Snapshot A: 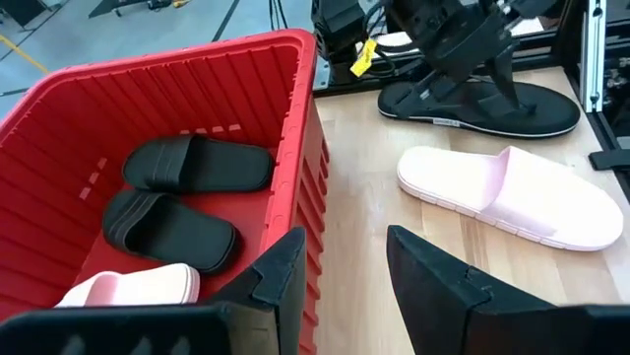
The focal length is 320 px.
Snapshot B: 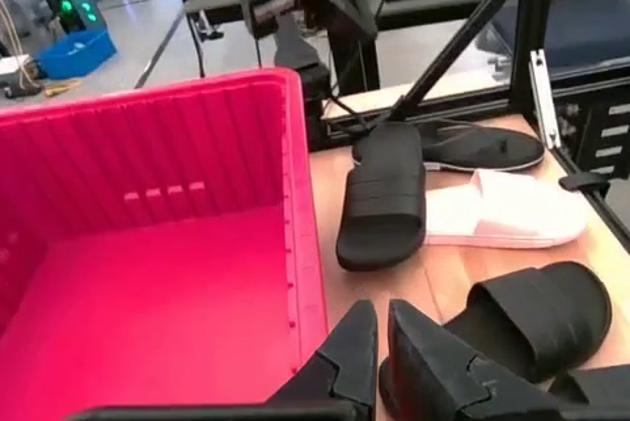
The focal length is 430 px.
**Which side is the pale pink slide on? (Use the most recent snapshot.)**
right

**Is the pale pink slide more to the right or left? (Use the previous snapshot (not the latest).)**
left

